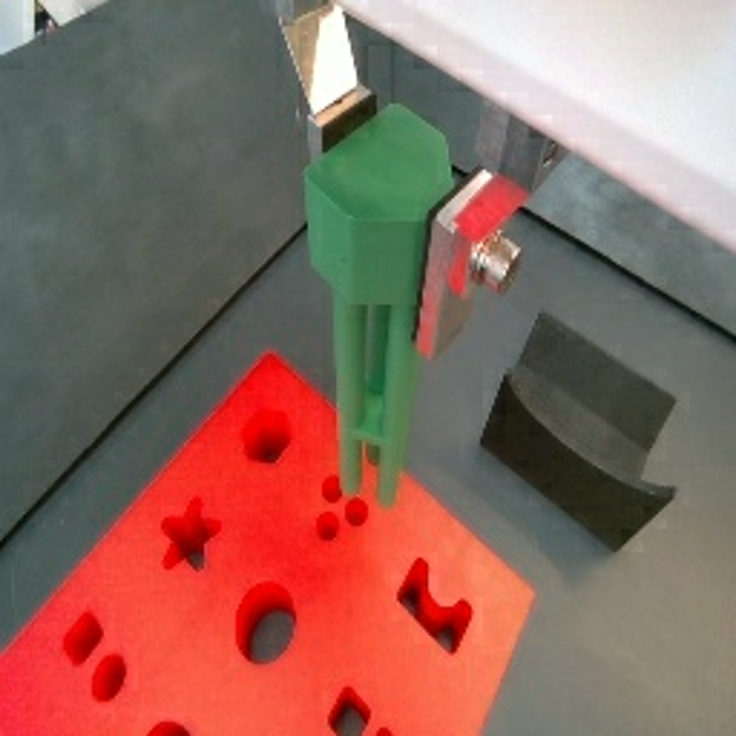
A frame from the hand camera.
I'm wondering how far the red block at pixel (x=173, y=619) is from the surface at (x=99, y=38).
13.4 inches
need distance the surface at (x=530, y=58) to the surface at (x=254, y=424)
11.4 inches
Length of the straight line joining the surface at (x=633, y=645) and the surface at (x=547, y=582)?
2.4 inches
